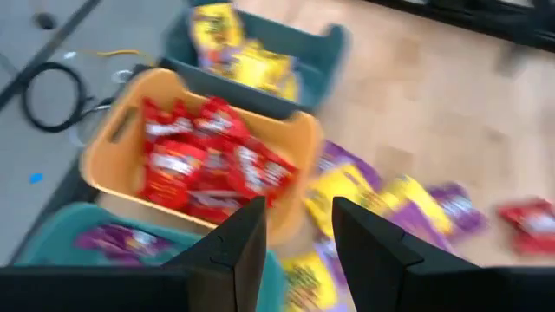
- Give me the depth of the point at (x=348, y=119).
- 39 cm
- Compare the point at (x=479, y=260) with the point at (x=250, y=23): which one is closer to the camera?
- The point at (x=479, y=260)
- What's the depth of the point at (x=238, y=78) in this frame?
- 35 cm
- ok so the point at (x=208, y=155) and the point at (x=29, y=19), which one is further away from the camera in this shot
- The point at (x=29, y=19)
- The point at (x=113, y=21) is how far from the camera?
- 157 cm
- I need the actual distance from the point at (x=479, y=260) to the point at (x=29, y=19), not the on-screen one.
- 221 cm
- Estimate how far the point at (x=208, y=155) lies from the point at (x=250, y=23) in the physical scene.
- 22 cm
